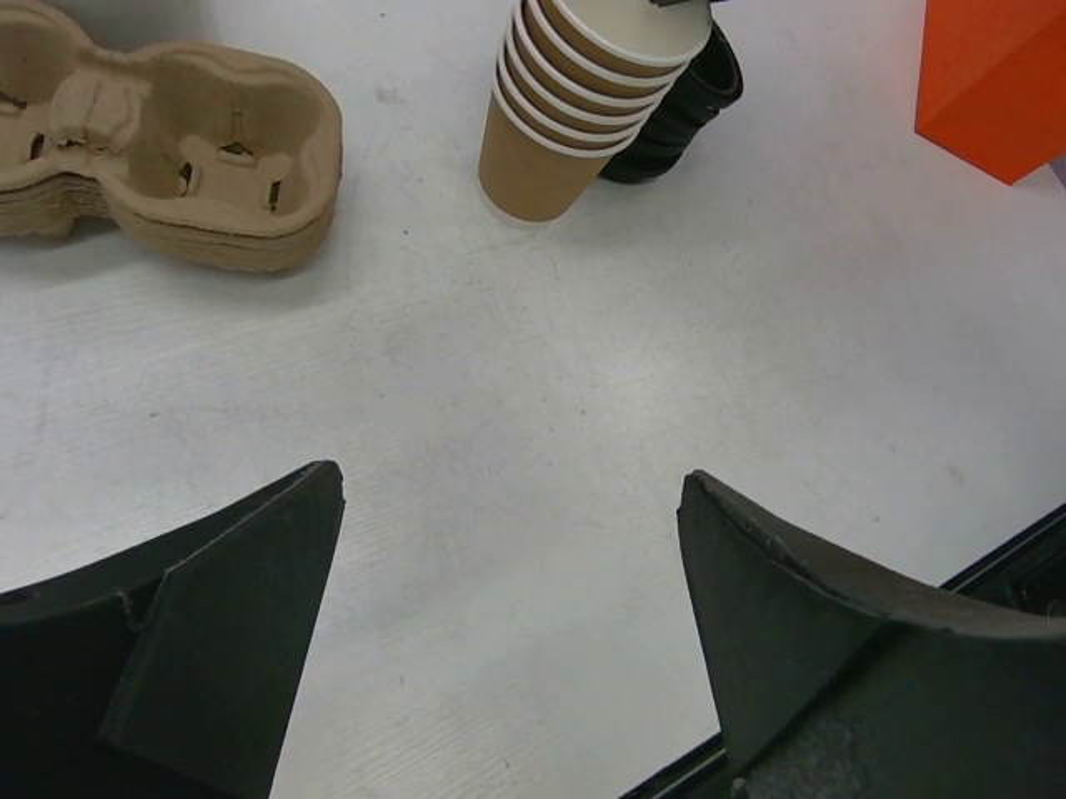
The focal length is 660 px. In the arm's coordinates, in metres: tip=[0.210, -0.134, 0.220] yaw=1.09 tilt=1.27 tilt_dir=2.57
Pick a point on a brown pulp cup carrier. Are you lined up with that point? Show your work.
Brown pulp cup carrier: pixel (202, 145)
Where the gripper would land if it went straight down: (400, 581)
Gap right in the image ≈ -0.128 m
Gap up in the image ≈ 0.213 m
Image right, in the arm's axes = (cos(yaw), sin(yaw)) = (cos(1.09), sin(1.09)) = (0.462, 0.887)
Image up, in the arm's axes = (-sin(yaw), cos(yaw)) = (-0.887, 0.462)
Move = gap right × image right + gap up × image up = -0.128 × (0.462, 0.887) + 0.213 × (-0.887, 0.462) = (-0.248, -0.015) m
Goal = tip + move = (0.210, -0.134) + (-0.248, -0.015) = (-0.038, -0.149) m
Length of the move = √((-0.248)² + (-0.015)²) = 0.248 m
Lined up (within 0.02 m)? 0.248 ≥ 0.02, so no
